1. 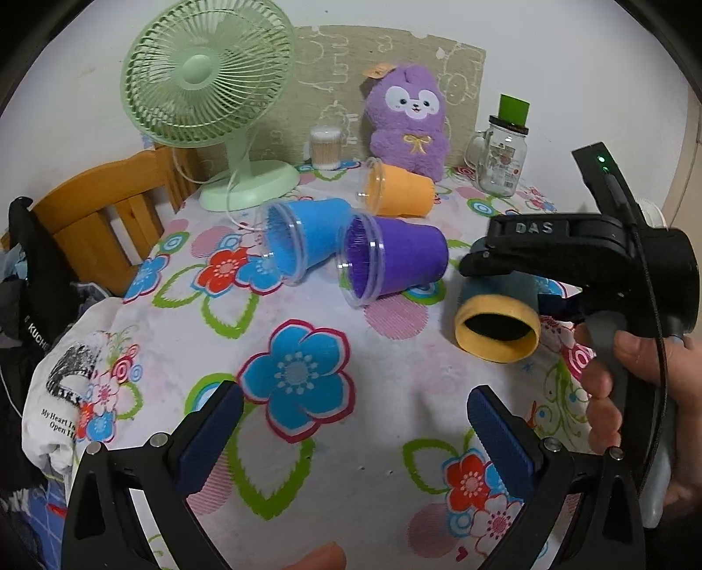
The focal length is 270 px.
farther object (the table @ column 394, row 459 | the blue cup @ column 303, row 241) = blue cup
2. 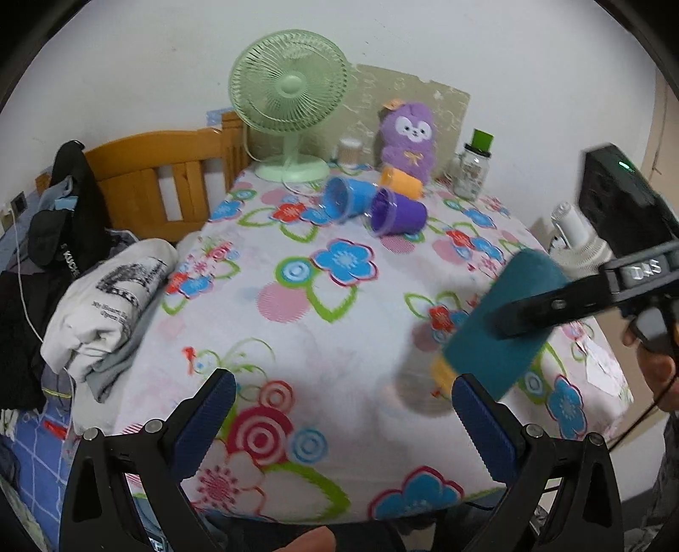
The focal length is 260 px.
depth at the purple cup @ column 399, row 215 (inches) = 13.8
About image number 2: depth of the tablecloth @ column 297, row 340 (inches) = 9.6
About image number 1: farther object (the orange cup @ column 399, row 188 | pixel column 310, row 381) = orange cup @ column 399, row 188
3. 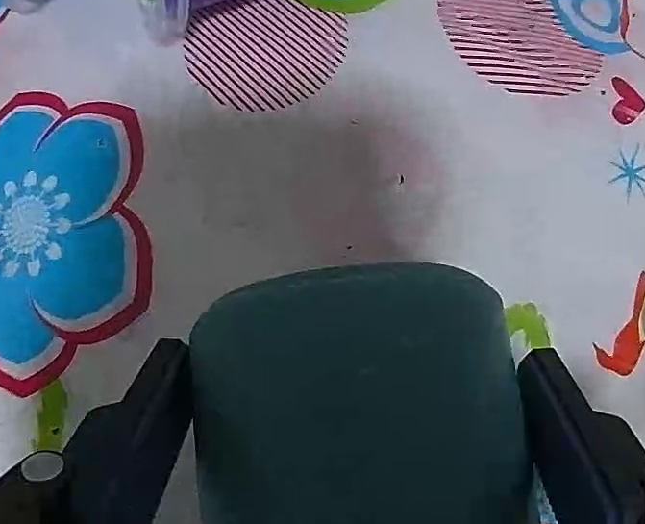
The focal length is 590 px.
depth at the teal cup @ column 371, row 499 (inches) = 3.4
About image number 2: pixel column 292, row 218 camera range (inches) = 15.7
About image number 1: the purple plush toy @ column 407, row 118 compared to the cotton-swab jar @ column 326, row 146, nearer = purple plush toy
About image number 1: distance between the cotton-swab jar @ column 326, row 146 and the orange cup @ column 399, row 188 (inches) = 8.5
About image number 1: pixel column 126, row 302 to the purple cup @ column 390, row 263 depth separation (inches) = 1.6
